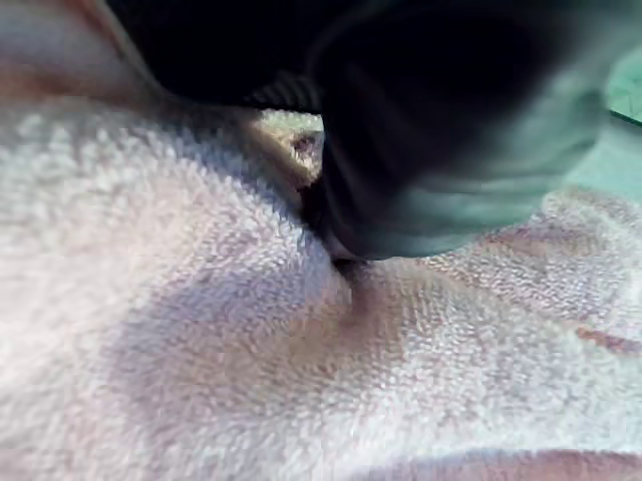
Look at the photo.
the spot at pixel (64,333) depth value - 6.8cm
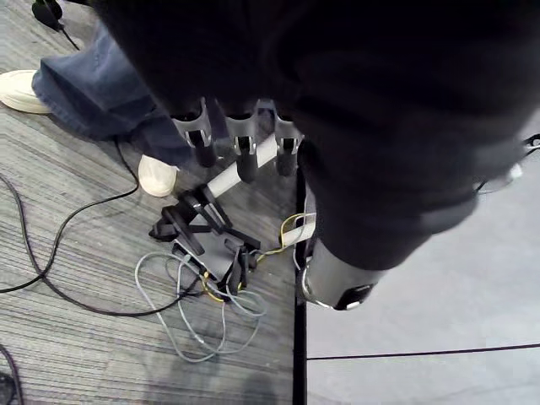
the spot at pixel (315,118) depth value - 6.4cm
